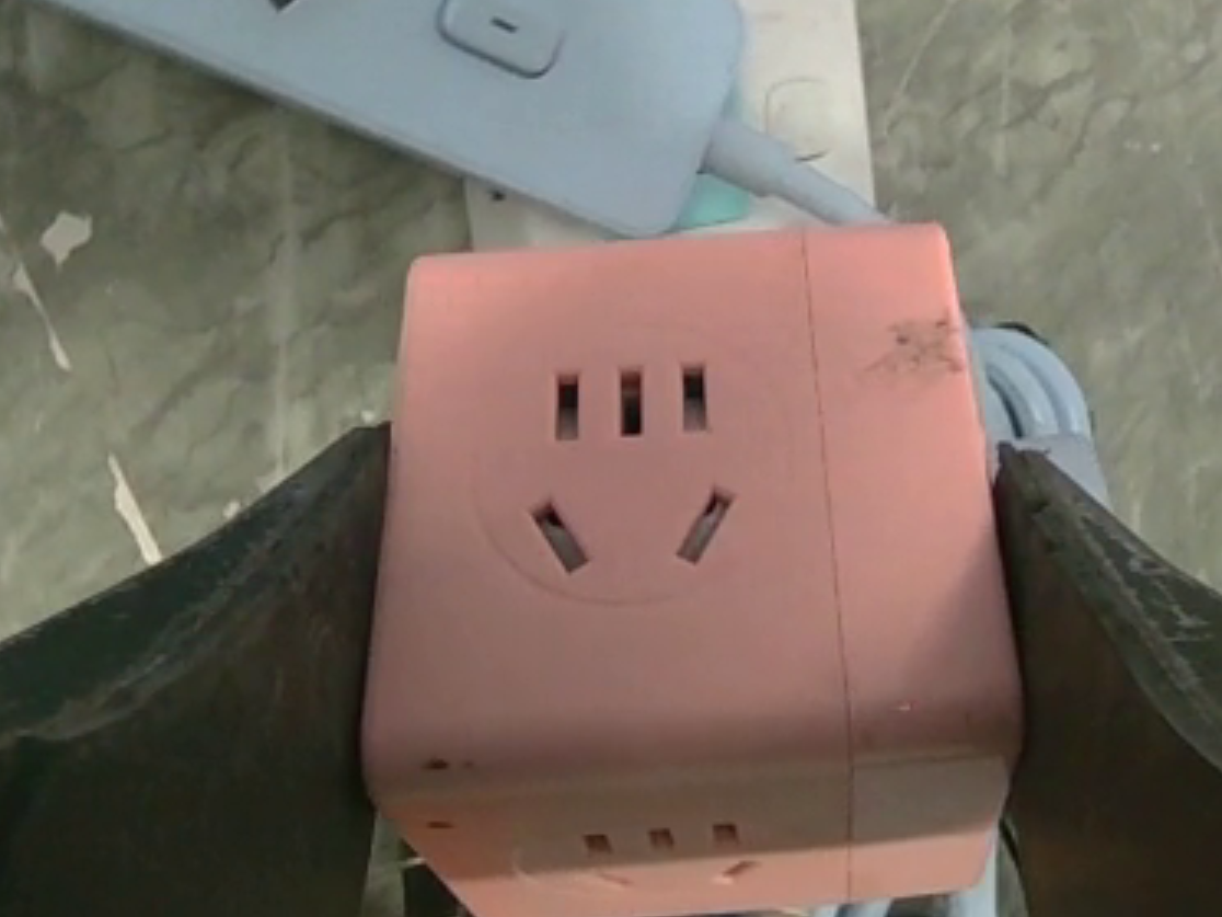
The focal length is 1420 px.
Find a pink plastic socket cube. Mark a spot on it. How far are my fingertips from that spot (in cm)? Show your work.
Where the fingertips would meet: pixel (713, 468), depth ≈ 14.9 cm
Pink plastic socket cube: pixel (691, 652), depth ≈ 12.8 cm
Ahead = object depth - fingertip depth = 12.8 - 14.9 = -2.1 cm
Right of the fingertips ≈ -0.1 cm
Down from the fingertips ≈ 1.4 cm
Total distance = √(ahead² + right² + down²) = √((-2.1)² + (-0.1)² + 1.4²) = 2.5 cm
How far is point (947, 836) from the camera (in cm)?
14.2
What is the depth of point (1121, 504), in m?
0.388
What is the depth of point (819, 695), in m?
0.126
